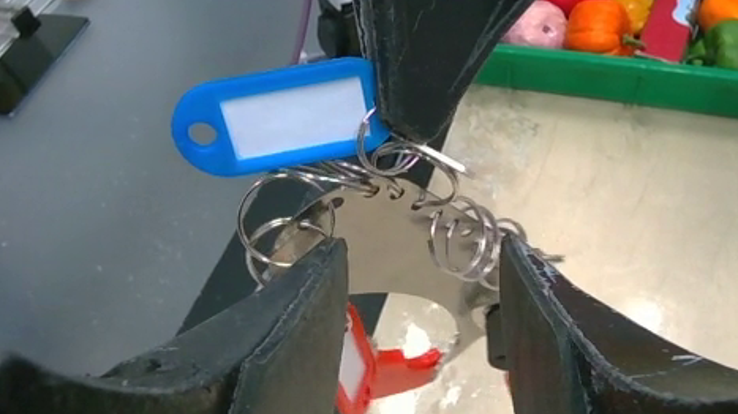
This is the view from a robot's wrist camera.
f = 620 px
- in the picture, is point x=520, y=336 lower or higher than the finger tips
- Point x=520, y=336 is lower in the picture.
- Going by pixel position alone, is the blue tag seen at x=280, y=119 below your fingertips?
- No.
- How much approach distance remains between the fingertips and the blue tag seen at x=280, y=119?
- 12 millimeters or so.
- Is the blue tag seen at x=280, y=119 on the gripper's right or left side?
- Left.
